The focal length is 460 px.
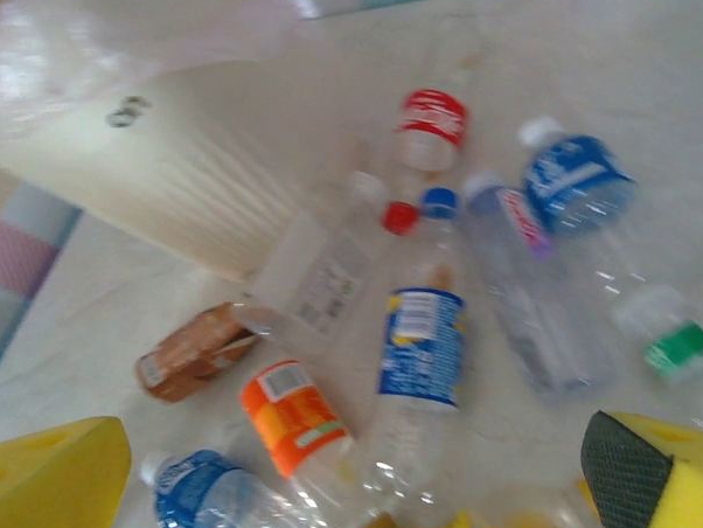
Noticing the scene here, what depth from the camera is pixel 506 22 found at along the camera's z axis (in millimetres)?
485

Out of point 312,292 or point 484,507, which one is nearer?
point 484,507

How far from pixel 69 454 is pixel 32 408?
606 mm

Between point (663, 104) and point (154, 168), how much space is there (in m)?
0.396

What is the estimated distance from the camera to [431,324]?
31.7 centimetres

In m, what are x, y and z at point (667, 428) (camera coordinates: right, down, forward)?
(0.057, 0.029, 0.082)

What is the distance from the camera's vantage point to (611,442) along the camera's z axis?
0.275ft

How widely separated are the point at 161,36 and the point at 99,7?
0.028 meters

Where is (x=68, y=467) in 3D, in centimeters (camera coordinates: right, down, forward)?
(-4.6, 3.3, 7.4)

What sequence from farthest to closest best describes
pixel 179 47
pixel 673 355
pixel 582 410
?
1. pixel 582 410
2. pixel 673 355
3. pixel 179 47

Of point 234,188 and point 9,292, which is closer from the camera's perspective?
point 234,188

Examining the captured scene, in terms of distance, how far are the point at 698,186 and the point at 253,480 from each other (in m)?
0.409

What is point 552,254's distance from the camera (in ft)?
1.038

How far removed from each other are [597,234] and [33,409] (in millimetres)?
642

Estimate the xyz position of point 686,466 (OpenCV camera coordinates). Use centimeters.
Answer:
(4.9, 3.0, 6.7)

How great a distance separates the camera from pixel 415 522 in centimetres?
31.7

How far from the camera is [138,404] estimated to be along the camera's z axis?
18.85 inches

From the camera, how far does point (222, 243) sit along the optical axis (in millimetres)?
392

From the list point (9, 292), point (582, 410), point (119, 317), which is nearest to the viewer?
point (582, 410)

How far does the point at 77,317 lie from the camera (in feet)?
1.932

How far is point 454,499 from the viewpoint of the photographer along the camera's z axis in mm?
315

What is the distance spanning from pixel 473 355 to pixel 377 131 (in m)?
0.266

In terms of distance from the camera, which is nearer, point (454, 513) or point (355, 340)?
point (454, 513)
